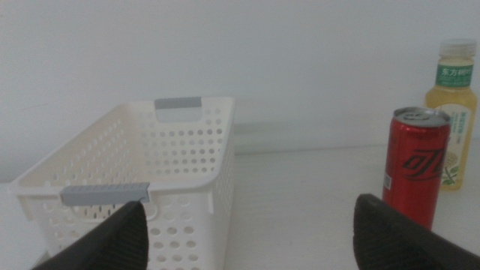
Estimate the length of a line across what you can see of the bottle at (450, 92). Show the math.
Physical size: about 20.4 cm
Edges: (450, 40), (450, 189)
Size in the image = 189 - 40 = 149 px
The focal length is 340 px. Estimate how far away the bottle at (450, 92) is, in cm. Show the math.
Distance from the camera = focal length * physical size / size in the image = 340 * 20.4 / 149 = 46.6 cm
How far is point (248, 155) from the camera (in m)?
0.64
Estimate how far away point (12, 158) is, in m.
0.66
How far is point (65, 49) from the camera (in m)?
0.57
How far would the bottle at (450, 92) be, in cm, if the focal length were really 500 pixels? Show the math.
Distance from the camera = focal length * physical size / size in the image = 500 * 20.4 / 149 = 68.5 cm
